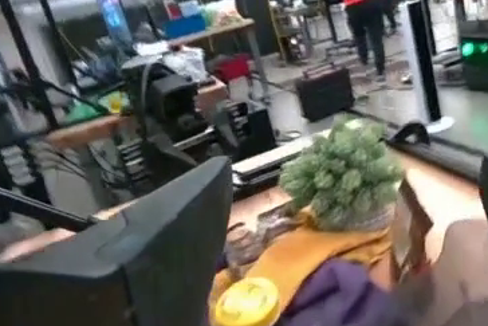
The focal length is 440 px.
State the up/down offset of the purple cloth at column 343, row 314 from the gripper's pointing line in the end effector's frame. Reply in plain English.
The TCP, moving up or down in the tool frame to center on the purple cloth, needs to go 0.255 meters down.
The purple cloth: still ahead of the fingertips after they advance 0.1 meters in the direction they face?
yes
